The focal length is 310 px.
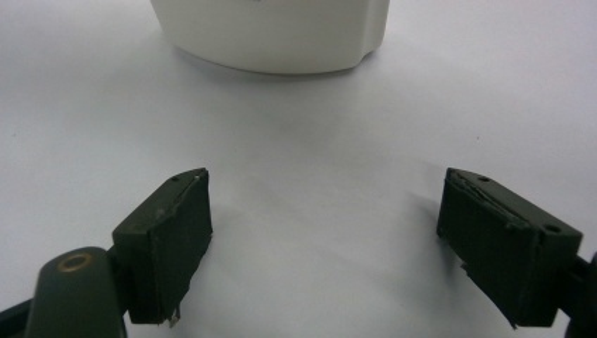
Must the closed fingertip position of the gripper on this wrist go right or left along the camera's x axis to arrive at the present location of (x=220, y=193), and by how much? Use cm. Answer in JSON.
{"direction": "left", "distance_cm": 3.7}

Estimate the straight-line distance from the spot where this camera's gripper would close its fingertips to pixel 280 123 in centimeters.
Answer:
3.1

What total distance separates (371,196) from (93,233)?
97 mm

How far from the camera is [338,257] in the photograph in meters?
0.100

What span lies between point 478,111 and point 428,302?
7.9 centimetres

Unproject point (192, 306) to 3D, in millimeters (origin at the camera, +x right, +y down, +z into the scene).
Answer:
(-33, 43, 94)

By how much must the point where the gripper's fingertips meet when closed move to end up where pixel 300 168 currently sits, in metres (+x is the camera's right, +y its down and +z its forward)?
(-0.008, -0.007, 0.002)

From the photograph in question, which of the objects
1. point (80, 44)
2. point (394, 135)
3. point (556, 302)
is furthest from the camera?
point (80, 44)

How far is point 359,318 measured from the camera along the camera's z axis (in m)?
0.092

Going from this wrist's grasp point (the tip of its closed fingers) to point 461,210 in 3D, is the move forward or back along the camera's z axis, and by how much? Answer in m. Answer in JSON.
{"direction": "back", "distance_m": 0.035}

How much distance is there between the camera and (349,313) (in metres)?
0.093

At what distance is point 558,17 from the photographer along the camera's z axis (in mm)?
149

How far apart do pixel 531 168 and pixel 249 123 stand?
0.109 meters

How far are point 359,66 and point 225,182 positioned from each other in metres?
0.078

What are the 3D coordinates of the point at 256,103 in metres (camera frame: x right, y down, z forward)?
(-0.017, -0.027, 0.128)

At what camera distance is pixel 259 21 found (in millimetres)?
111

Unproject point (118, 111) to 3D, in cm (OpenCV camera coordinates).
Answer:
(-7.5, -2.4, 12.7)

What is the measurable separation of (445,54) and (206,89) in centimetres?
10.9

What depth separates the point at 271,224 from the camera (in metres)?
0.105

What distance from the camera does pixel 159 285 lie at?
6.2cm

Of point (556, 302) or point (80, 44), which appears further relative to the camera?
point (80, 44)

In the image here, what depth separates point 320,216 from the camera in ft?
0.349

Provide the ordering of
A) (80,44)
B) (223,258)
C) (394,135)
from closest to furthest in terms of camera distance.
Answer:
(223,258)
(394,135)
(80,44)

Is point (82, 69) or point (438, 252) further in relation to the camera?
point (82, 69)

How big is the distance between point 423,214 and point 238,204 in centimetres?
6.5

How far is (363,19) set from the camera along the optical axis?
0.111 meters

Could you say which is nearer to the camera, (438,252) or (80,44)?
(438,252)
